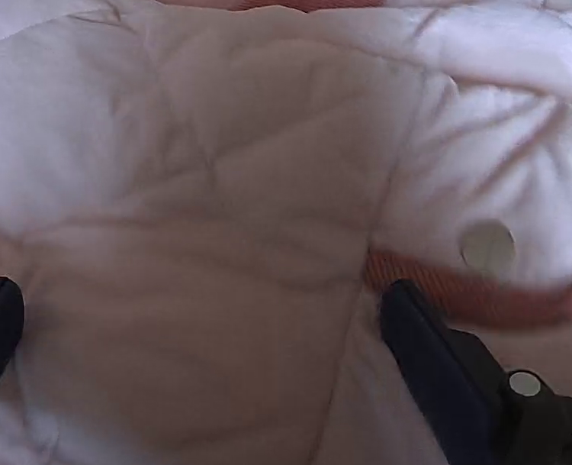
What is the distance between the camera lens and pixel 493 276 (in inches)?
4.27

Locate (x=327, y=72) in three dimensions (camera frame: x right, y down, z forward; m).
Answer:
(0.013, -0.045, 0.127)

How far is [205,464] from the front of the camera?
0.089 meters

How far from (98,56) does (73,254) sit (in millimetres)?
59

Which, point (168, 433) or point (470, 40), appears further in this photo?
point (470, 40)

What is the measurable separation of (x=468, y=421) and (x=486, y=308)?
36mm

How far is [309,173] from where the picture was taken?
0.120 m

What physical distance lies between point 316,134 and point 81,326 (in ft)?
0.249

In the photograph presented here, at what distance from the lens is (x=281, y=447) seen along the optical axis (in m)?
0.092

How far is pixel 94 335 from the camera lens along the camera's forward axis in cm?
9.7

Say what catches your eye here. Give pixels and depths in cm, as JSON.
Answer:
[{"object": "pink jacket", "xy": [176, 153], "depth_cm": 11.6}]

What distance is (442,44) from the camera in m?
0.149

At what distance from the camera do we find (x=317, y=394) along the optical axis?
9.8cm

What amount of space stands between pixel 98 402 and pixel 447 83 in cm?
12.6

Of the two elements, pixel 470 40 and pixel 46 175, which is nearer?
pixel 46 175

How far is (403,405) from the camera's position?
0.096 m

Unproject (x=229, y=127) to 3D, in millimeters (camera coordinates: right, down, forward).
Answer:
(-15, -27, 119)

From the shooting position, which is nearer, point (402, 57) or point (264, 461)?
point (264, 461)
